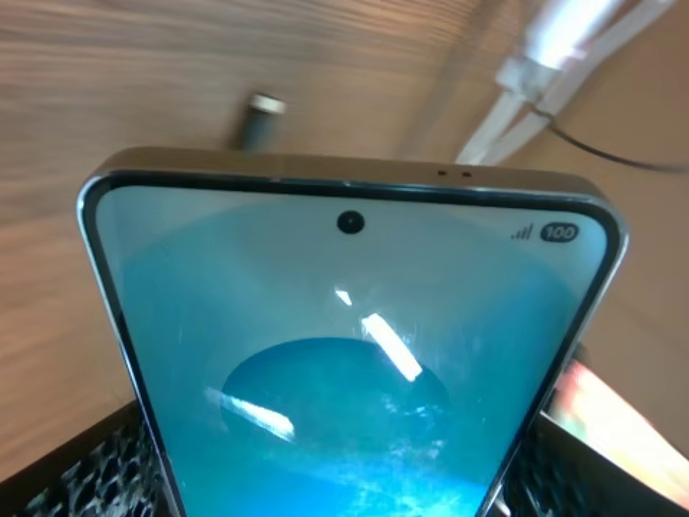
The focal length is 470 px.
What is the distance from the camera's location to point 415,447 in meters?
0.082

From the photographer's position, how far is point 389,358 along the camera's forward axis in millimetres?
72

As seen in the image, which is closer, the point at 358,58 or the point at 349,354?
the point at 349,354

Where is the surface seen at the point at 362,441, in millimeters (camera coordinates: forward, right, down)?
(81, 3, 32)

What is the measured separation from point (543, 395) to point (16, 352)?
0.217 meters

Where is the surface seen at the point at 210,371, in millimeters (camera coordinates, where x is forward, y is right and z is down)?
(74, -21, 18)

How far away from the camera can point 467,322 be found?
68 millimetres

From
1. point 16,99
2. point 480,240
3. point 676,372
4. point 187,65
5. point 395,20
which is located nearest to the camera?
point 480,240

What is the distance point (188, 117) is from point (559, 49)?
319 mm

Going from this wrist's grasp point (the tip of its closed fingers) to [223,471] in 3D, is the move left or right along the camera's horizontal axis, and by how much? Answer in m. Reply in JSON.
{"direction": "left", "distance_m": 0.020}

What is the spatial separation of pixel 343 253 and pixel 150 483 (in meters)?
0.065

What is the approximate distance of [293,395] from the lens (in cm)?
7.6

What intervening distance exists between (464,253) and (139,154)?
0.045 m

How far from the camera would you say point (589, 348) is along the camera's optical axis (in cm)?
82.2

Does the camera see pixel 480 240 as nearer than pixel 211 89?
Yes

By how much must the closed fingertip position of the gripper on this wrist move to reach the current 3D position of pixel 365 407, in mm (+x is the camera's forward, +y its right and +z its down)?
(-18, 6, -9)

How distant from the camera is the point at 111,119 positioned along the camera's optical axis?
0.150 meters

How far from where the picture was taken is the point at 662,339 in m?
0.753

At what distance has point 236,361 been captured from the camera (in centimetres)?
7.3

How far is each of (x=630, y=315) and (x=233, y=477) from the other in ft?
2.758

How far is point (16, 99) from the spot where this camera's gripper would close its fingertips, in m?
0.120

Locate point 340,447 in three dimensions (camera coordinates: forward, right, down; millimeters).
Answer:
(82, -1, 33)

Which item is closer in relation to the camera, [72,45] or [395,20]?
[72,45]

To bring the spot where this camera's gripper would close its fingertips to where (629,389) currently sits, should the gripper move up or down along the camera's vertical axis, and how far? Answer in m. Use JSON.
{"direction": "down", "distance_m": 0.193}

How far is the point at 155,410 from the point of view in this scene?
0.078m

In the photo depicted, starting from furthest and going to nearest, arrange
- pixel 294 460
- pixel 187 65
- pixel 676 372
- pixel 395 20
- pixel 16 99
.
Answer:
pixel 676 372 → pixel 395 20 → pixel 187 65 → pixel 16 99 → pixel 294 460

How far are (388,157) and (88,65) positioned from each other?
23.7 centimetres
